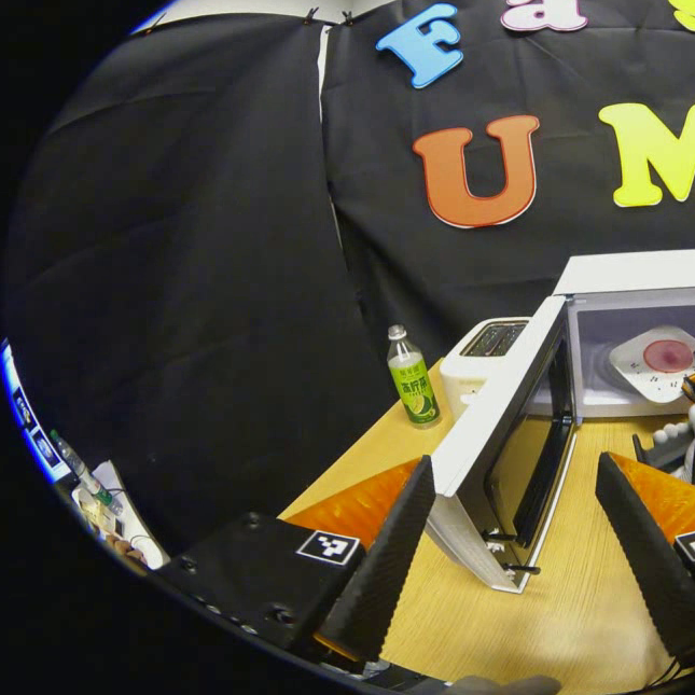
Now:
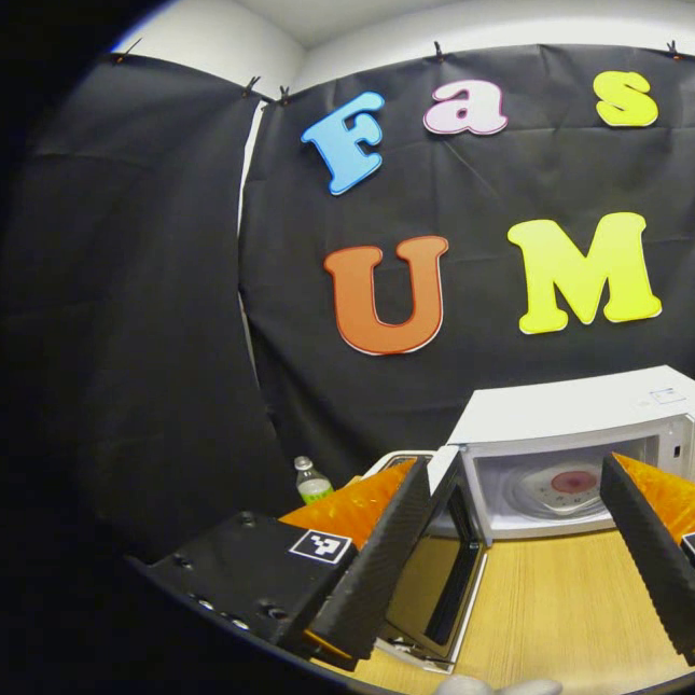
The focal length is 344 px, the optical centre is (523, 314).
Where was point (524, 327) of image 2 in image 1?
[618, 199]
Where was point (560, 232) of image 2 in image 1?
[651, 114]
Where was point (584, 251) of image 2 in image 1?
[676, 133]
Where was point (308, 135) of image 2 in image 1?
[383, 43]
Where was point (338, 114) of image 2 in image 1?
[411, 23]
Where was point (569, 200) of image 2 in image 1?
[657, 89]
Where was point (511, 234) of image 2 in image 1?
[602, 114]
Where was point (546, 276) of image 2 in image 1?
[640, 153]
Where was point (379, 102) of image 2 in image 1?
[452, 11]
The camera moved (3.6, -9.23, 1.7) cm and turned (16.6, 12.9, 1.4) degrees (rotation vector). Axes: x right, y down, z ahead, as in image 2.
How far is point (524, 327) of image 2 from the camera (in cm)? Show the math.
In image 1: (618, 199)
Lens distortion: too large to triangulate
Estimated depth ≈ 76.3 cm
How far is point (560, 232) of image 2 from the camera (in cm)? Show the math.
In image 1: (651, 114)
Lens distortion: too large to triangulate
Estimated depth ≈ 76.2 cm
